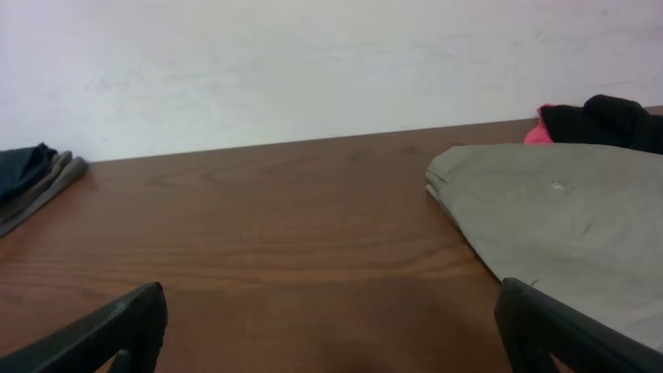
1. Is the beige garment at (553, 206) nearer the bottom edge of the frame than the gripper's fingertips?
no
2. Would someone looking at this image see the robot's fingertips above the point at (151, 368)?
yes
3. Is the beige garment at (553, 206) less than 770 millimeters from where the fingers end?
yes
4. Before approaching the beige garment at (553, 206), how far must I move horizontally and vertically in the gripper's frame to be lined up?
right: 212 millimeters / down: 79 millimeters
